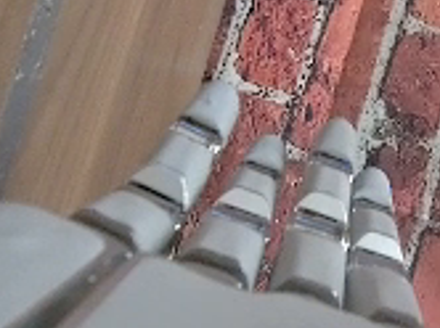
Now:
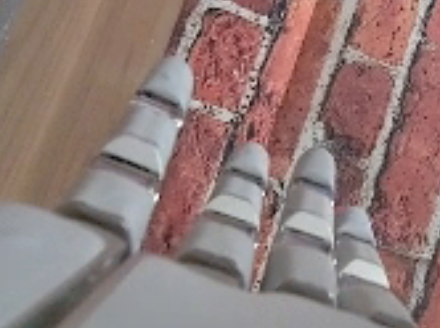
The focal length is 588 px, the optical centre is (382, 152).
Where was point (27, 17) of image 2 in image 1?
[61, 46]
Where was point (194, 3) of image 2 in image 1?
out of view
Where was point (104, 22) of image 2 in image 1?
[148, 24]
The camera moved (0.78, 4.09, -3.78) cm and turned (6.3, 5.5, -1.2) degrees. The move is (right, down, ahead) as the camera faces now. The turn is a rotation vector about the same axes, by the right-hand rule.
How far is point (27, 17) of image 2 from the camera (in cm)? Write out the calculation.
Same point in image 1: (61, 46)
Lens distortion: small, but non-square pixels can throw off triangulation
Depth by eye: about 27.6 cm
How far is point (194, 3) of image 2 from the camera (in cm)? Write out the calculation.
Same point in image 1: out of view, so can't triangulate
Depth by eye: about 54.9 cm
